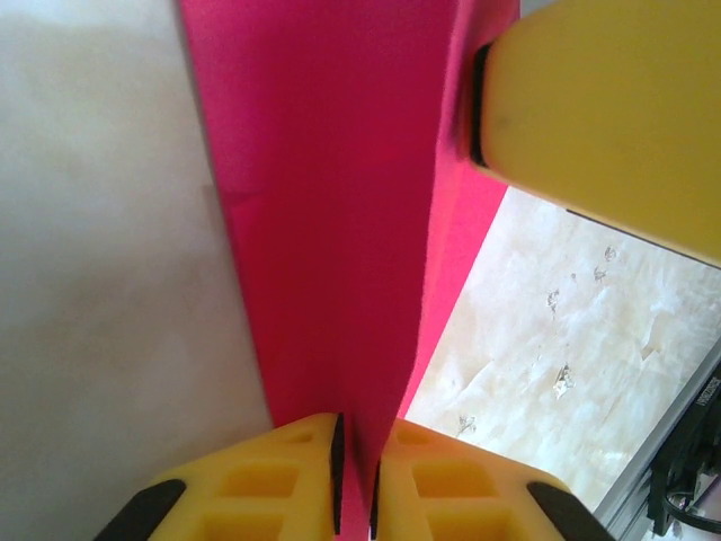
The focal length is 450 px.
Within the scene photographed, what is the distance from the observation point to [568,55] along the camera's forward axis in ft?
0.129

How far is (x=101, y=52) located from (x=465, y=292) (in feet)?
0.323

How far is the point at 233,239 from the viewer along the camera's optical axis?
0.076m

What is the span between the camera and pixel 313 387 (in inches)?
3.37

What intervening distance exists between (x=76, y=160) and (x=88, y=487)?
5.1cm

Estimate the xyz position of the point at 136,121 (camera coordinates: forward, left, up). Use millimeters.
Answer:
(65, 32, 23)

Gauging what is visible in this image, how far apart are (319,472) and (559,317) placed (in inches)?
5.05

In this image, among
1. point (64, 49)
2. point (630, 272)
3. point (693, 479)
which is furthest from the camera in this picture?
point (693, 479)

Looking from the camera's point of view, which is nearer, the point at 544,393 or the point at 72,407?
the point at 72,407

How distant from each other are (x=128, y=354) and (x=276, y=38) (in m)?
0.054

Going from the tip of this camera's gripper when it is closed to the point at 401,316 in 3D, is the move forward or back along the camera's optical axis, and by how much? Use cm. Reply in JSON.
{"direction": "back", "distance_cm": 2.4}

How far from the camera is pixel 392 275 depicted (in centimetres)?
6.8

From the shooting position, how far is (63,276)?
0.063 meters

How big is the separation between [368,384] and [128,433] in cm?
4.1

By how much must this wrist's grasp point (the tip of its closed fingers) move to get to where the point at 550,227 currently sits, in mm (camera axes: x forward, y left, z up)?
(54, -65, 50)

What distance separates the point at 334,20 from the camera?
2.33 inches

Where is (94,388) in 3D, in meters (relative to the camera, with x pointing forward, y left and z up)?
(0.068, 0.040, -0.018)

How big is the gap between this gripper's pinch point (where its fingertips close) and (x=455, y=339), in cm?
4.5

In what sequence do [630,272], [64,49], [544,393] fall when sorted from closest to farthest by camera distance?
[64,49], [544,393], [630,272]

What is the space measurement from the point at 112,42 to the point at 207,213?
27 millimetres

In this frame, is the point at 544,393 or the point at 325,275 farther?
the point at 544,393

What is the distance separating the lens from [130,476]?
0.074 m

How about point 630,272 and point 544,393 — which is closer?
point 544,393

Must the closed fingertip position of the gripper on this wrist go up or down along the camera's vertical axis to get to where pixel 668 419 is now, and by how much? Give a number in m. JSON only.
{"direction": "down", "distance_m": 0.065}

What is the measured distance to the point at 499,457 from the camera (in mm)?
72

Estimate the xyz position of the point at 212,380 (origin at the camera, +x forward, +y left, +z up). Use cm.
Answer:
(8.0, 2.6, -1.9)

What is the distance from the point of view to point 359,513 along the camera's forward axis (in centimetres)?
8.8
